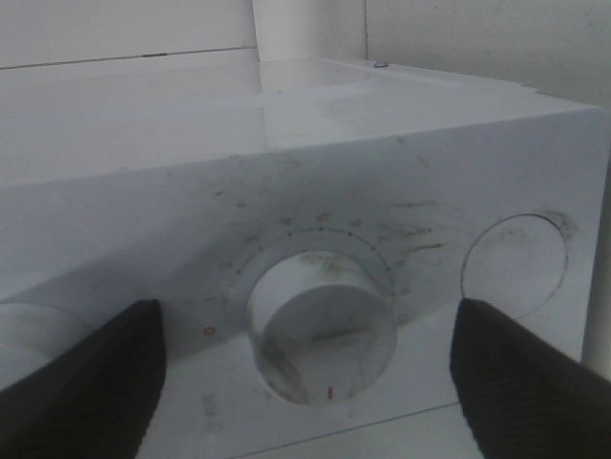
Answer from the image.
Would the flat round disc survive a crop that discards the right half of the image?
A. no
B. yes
A.
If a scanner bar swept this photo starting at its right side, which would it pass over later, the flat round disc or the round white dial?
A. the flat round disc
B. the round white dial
B.
